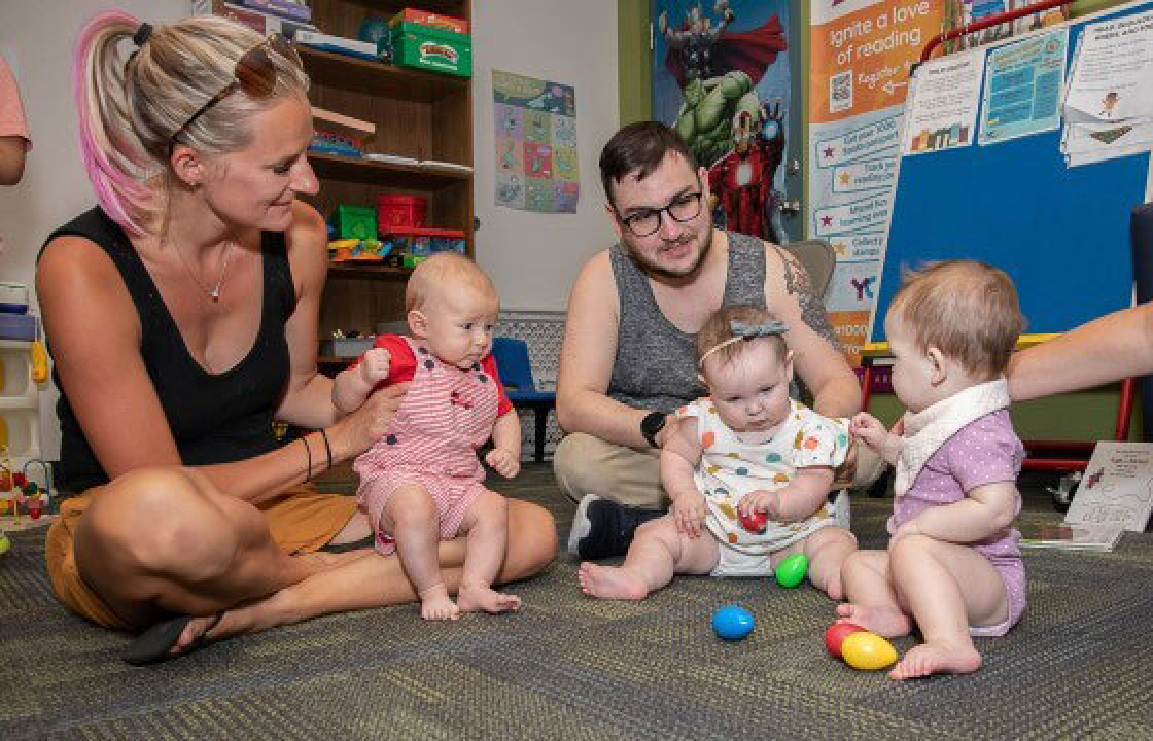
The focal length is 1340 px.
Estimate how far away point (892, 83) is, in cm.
338.7
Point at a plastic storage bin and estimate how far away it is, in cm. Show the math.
Position in the image: (423, 241)
Opposite edges: (383, 241), (464, 239)
Size in the image = √((464 - 383)² + (241 - 239)²) = 81 px
True size ≈ 21.9 cm
Distance = focal length × true size / size in the image = 1340 × 21.9 / 81 = 362.3 cm
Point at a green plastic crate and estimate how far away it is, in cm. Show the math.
Position in the image: (431, 48)
Opposite edges: (394, 38), (470, 60)
Size in the image = √((470 - 394)² + (60 - 38)²) = 79 px
True size ≈ 21.6 cm
Distance = focal length × true size / size in the image = 1340 × 21.6 / 79 = 366.4 cm
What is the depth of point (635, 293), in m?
2.11
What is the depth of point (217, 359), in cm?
174.2
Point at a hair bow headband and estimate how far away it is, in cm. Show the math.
Position in the image: (746, 334)
Opposite edges: (696, 361), (783, 322)
Size in the image = √((783 - 696)² + (361 - 322)²) = 95 px
True size ≈ 12.2 cm
Distance = focal length × true size / size in the image = 1340 × 12.2 / 95 = 172.1 cm
